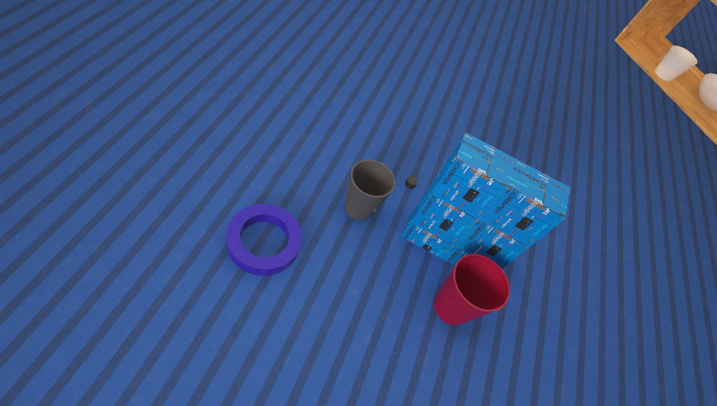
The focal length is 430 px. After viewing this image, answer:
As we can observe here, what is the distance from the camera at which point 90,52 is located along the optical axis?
0.812 meters

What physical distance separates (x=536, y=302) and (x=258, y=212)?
508mm

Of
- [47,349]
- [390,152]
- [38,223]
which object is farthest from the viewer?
[390,152]

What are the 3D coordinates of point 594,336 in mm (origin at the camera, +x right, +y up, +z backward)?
(415, -234, -756)

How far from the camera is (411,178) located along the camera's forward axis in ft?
2.721

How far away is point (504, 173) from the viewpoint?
0.597m

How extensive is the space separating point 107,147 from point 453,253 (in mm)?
605

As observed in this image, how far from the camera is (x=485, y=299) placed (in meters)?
0.680

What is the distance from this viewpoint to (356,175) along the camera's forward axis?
0.734 metres

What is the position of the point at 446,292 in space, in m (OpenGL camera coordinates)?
(0.133, -0.134, -0.648)

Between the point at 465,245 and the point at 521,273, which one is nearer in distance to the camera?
the point at 465,245

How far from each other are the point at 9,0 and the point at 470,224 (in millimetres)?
962

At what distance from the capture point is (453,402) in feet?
2.064

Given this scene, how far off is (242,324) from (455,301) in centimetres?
30.9

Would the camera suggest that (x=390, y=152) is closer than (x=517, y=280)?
No

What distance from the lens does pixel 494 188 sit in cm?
59.5

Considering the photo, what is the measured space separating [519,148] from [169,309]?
2.584 feet

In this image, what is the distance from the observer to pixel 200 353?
0.578 m

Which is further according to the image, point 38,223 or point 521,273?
point 521,273

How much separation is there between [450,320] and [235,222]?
371 mm

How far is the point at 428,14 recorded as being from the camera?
1.196 m

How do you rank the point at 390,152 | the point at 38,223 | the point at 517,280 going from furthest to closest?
the point at 390,152 > the point at 517,280 > the point at 38,223

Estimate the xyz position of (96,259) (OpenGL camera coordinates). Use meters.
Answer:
(-0.371, -0.080, -0.609)
